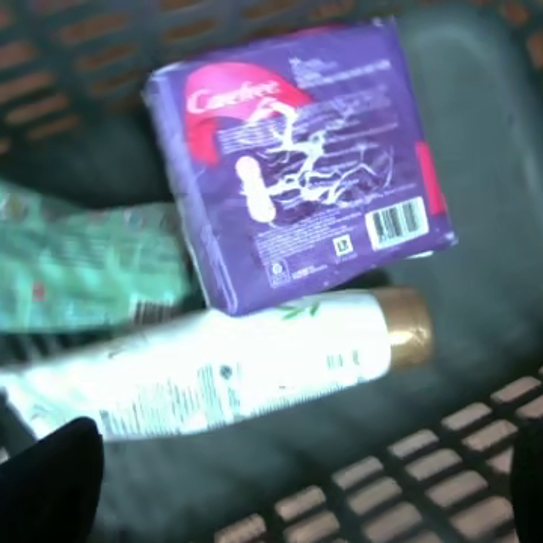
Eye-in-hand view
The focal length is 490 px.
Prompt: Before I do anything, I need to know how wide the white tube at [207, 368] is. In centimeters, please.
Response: 5.9 cm, roughly.

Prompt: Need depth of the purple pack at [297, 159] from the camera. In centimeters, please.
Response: That's 22.4 cm.

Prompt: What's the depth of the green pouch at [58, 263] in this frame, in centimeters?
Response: Around 23.7 cm.

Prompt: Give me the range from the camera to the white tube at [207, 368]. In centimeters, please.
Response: The depth is 24.5 cm.

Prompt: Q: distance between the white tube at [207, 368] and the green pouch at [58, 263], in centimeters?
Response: My estimate is 8.9 cm.

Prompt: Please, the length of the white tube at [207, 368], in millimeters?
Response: 212 mm, roughly.

